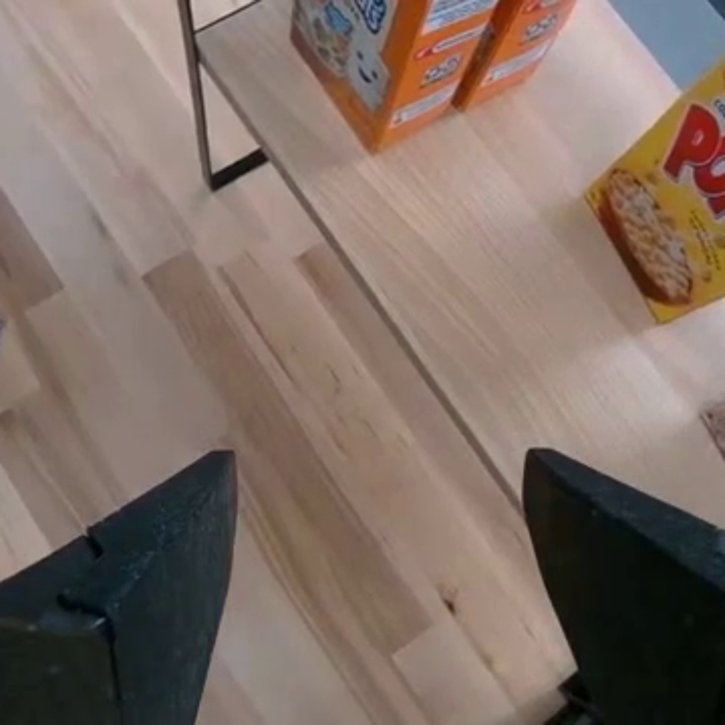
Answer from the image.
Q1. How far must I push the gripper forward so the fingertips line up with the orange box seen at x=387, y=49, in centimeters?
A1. 17.1 cm.

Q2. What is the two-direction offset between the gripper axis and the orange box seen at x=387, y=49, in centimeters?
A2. 1.2 cm right, then 8.0 cm up.

